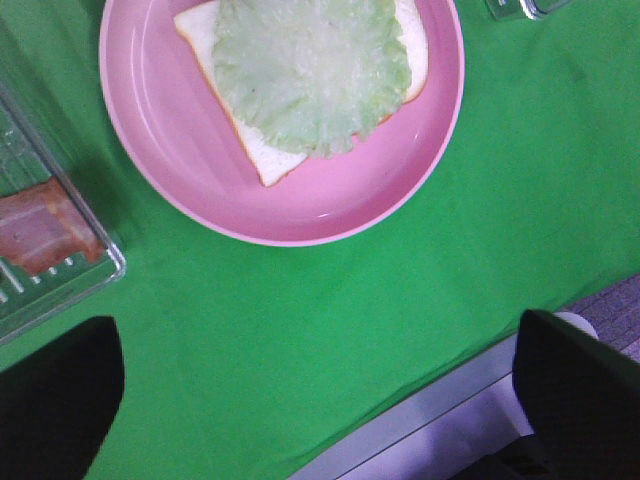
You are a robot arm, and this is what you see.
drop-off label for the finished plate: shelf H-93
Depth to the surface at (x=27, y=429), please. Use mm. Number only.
84
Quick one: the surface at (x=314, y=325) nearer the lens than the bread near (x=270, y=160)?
Nope
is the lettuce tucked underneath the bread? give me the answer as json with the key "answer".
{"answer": "no"}
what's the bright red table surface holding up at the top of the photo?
the table surface is actually green, not red, and it's holding up some food on dishware.
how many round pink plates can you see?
just one
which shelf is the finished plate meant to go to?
it's meant to go to shelf H-93.
